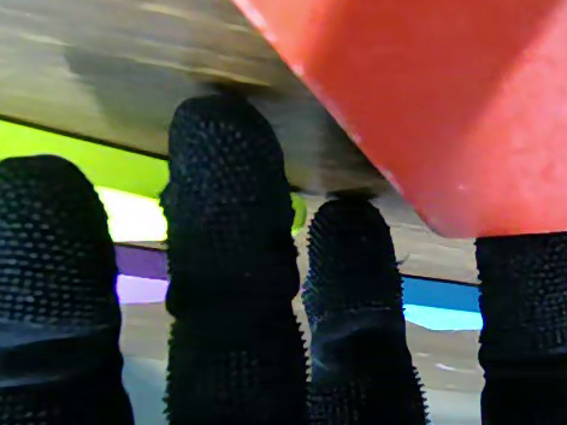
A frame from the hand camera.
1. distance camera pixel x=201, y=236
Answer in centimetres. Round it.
about 9 cm
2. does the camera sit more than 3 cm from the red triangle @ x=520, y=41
yes
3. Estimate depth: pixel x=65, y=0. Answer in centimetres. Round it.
about 8 cm
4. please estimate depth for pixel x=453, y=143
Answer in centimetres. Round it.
about 9 cm
